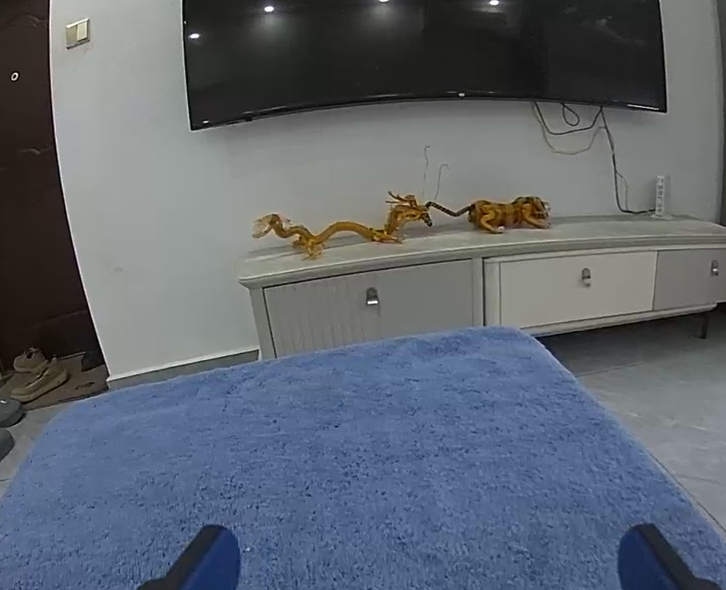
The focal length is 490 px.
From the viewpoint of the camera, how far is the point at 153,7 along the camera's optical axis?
1235 millimetres

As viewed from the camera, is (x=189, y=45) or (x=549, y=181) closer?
(x=189, y=45)

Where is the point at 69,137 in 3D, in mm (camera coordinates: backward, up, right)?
(-1319, 544, -946)

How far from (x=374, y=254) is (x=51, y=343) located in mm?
1778

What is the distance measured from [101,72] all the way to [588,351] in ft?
5.982

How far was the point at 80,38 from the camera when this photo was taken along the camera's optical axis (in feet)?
4.017

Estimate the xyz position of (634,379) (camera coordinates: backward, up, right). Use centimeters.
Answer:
(-129.2, -22.9, 81.0)

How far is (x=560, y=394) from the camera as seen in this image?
0.414m

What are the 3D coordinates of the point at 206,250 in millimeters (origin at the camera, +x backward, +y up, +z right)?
(-1483, 149, -489)

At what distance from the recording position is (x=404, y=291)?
50.88 inches

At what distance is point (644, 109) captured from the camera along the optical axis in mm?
1444

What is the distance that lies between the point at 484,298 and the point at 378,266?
0.317 m

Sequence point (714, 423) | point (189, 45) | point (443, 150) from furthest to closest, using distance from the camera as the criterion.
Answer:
point (443, 150), point (189, 45), point (714, 423)

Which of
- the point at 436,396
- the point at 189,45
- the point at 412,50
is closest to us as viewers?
the point at 436,396

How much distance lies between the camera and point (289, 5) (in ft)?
4.051

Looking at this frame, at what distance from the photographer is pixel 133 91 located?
4.296 ft

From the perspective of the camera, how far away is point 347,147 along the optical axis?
1.449m

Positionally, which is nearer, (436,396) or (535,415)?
(535,415)

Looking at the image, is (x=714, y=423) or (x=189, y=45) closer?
(x=714, y=423)

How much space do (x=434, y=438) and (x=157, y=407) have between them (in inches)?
11.96

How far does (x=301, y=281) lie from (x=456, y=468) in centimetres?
94.7

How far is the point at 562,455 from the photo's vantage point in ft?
1.091

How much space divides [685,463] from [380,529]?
0.984 metres
